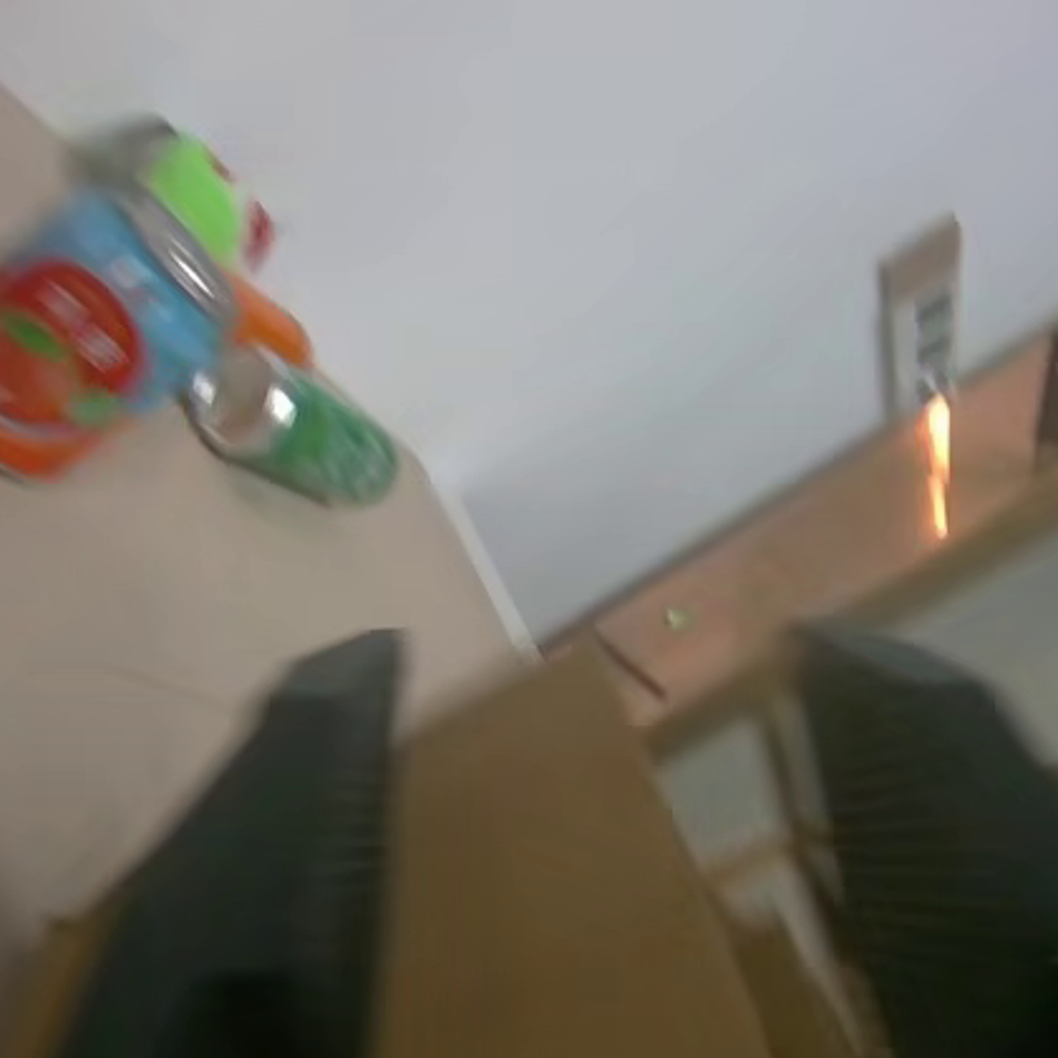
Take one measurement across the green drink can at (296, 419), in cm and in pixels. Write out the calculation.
Actual size ≈ 5.8 cm
Edges: (271, 478), (315, 377)
Size in the image = √((315 − 271)² + (478 − 377)²) = 110 px
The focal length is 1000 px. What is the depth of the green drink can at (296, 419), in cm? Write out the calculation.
Distance from the camera = focal length × actual size / size in the image = 1000 × 5.8 / 110 = 52.7 cm
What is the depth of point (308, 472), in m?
0.54
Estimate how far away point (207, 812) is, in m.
0.07
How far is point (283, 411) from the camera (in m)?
0.49
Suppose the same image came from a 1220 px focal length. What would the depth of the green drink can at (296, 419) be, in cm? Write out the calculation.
Distance from the camera = focal length × actual size / size in the image = 1220 × 5.8 / 110 = 64.3 cm
